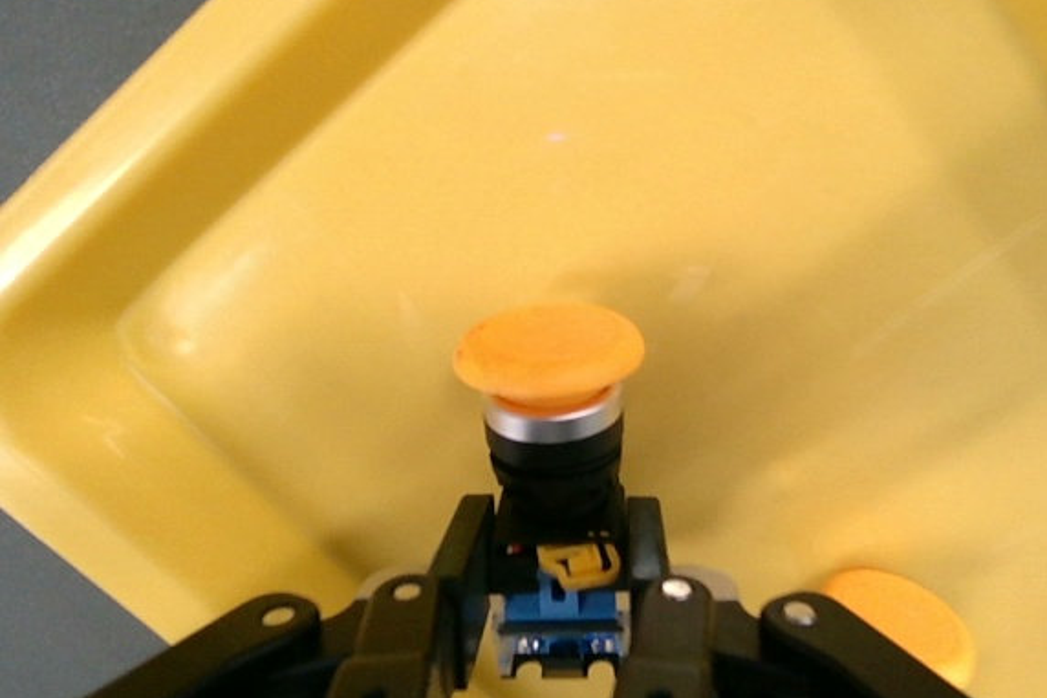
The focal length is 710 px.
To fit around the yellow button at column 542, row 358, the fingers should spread four centimetres.
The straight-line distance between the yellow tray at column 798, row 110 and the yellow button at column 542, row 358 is nine centimetres.
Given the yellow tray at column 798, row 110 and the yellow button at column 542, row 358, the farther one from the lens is the yellow tray.
